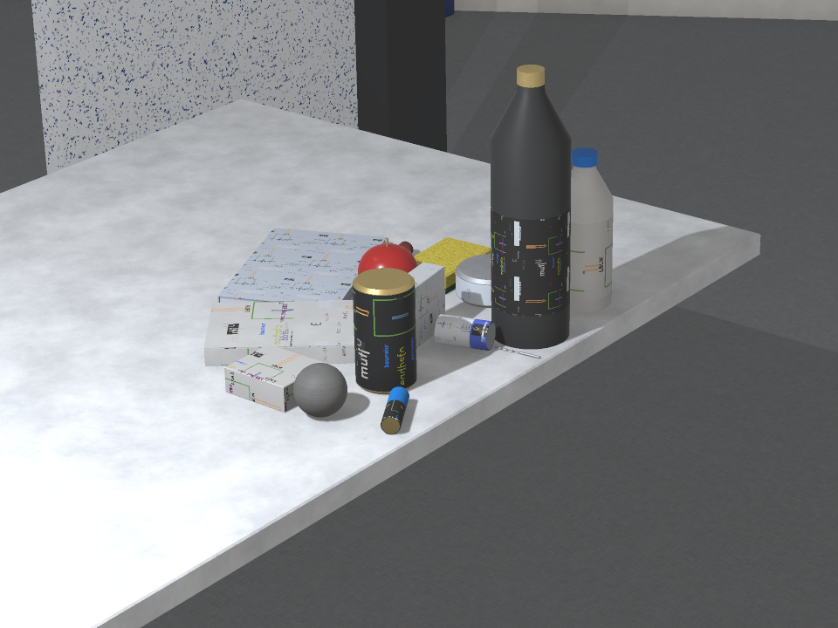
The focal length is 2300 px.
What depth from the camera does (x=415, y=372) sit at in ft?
8.079

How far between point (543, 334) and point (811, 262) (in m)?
1.931

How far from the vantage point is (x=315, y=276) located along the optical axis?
106.76 inches

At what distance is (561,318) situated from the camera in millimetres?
2549

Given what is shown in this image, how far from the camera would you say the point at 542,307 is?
252.8 centimetres

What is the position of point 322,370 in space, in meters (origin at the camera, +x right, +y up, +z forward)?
(-0.100, -0.058, 2.382)

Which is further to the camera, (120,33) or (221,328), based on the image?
(120,33)

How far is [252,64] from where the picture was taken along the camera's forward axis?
4.258 meters

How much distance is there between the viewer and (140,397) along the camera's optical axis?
2457 millimetres

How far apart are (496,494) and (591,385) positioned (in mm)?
411

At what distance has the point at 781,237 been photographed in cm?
448.3

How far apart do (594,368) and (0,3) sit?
104.77 inches

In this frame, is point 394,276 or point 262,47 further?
point 262,47

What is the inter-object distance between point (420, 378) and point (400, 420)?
0.434 feet

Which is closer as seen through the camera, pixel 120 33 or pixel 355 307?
pixel 355 307

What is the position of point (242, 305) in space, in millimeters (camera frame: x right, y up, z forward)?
(-201, 9, 2617)

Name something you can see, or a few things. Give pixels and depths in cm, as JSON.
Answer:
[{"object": "book", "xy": [282, 330], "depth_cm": 255.5}, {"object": "box", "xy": [267, 377], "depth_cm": 242.7}]

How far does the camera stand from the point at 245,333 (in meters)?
2.548
